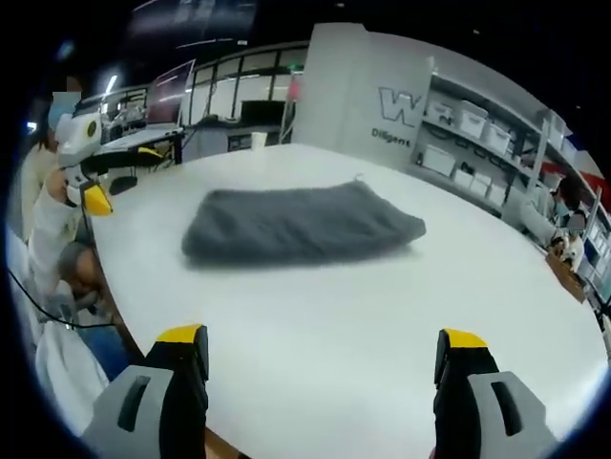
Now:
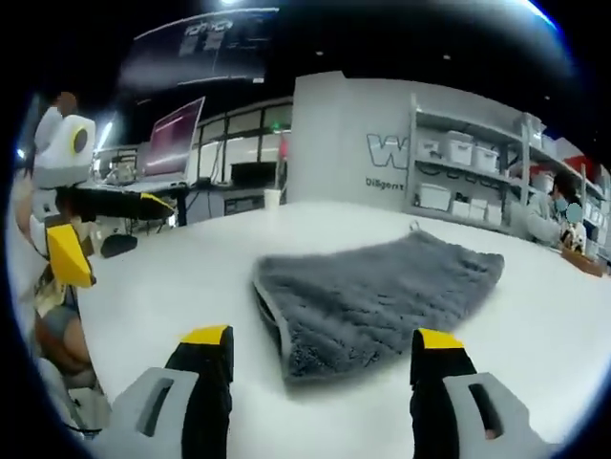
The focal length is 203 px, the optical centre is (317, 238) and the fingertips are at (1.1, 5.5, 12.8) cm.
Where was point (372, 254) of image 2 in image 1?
[301, 196]
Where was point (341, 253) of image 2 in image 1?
[274, 192]
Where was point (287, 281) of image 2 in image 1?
[216, 208]
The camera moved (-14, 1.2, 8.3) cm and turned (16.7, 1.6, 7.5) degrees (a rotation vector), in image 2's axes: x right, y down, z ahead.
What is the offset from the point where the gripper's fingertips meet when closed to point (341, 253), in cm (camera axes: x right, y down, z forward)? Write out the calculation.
Same point in image 1: (274, 192)
Lens distortion: small
With the camera's turn undone = (274, 192) rotated by (-16.7, -1.6, -7.5) degrees = (267, 258)
Disparity in x = 267 - 341 = -74 px
Pixels from centre = 267 - 317 = -50 px
Depth = (focal length × move right - pixels from centre × move ahead) / disparity = (203 × (-14) - (-50) × 8.3) / (-74) = (-2842 - (-415)) / (-74) = -2427 / (-74) = 32.8 cm
Right of the camera = (x - centre x) × depth / focal length = (341 - 317) × 32.8 / 203 = 3.9 cm
Down from the camera = (y - centre y) × depth / focal length = (253 - 238) × 32.8 / 203 = 2.4 cm
Offset = (right, down, depth) - fingertips = (3.9, 2.4, 32.8) - (1.1, 5.5, 12.8) = (2.8, -3.1, 20.0) cm
If I closed now, would that point be between the fingertips? no
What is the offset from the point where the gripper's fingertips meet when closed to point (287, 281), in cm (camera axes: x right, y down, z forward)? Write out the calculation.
Same point in image 1: (216, 208)
Lens distortion: too large to triangulate
Depth ≈ 20.7 cm
Right of the camera = (x - centre x) × depth / focal length = (287 - 317) × 20.7 / 203 = -3.1 cm
Down from the camera = (y - centre y) × depth / focal length = (281 - 238) × 20.7 / 203 = 4.4 cm
Offset = (right, down, depth) - fingertips = (-3.1, 4.4, 20.7) - (1.1, 5.5, 12.8) = (-4.2, -1.1, 7.9) cm
If I closed now, would that point be between the fingertips? no
